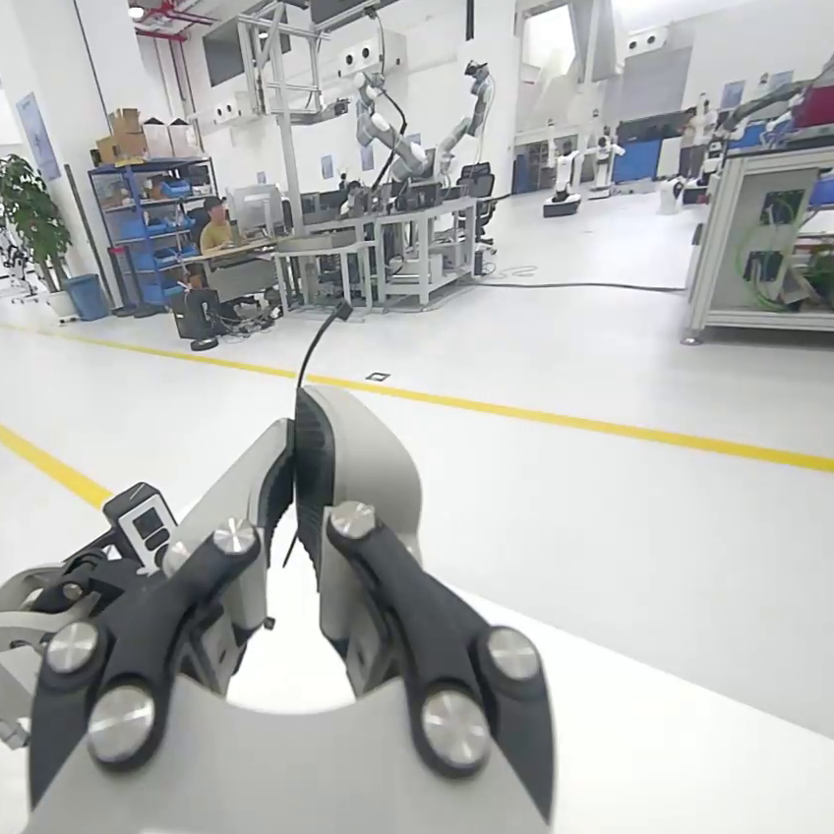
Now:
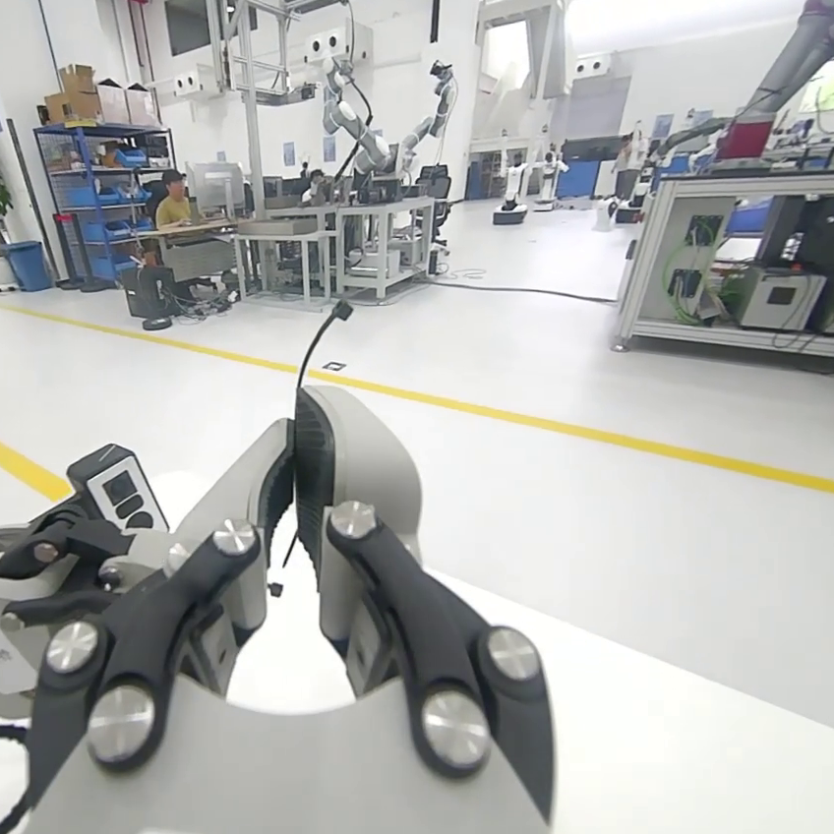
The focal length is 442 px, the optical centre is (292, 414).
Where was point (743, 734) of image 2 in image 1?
[788, 769]
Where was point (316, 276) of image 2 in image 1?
[357, 287]
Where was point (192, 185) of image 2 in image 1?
[232, 209]
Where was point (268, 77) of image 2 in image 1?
[301, 97]
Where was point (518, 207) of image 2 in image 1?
[571, 196]
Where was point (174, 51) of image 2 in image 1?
[213, 82]
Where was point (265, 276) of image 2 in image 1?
[306, 290]
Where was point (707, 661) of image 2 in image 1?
[800, 687]
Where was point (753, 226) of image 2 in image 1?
out of view
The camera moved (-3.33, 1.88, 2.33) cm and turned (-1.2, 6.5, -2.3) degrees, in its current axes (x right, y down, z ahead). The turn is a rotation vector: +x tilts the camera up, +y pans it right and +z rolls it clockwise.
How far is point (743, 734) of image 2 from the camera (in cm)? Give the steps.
Match in image 1: (788, 769)
Lens distortion: too large to triangulate
Estimated depth: about 32.6 cm
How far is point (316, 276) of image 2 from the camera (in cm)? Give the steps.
Match in image 1: (357, 287)
Lens distortion: small
Without the rotation = (357, 287) rotated by (1.2, -6.5, 2.3) degrees = (312, 280)
Parallax in x = 312 - 316 = -4 px, too small to triangulate
Estimated depth: about 415.6 cm
